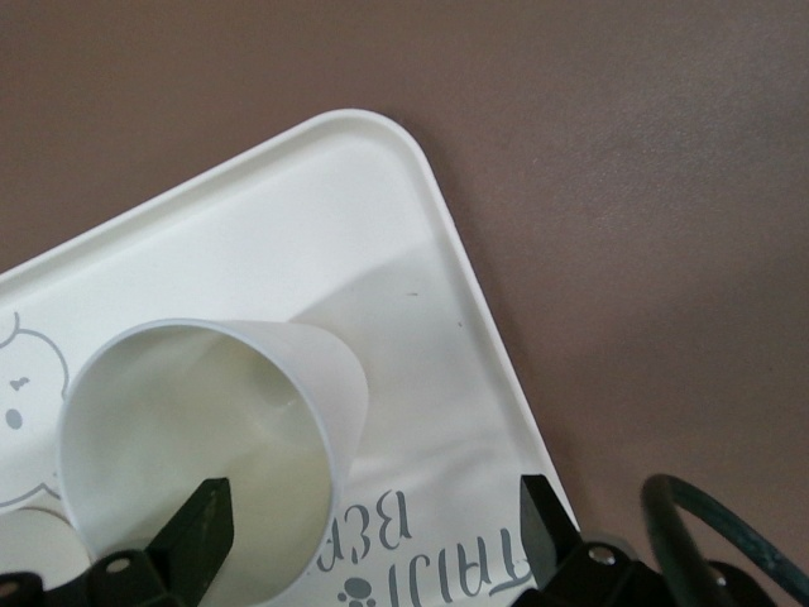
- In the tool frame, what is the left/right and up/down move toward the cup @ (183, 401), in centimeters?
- 6.7cm to the left, 2.5cm up
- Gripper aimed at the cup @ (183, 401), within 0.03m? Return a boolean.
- false
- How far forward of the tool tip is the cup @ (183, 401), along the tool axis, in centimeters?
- approximately 1.0cm
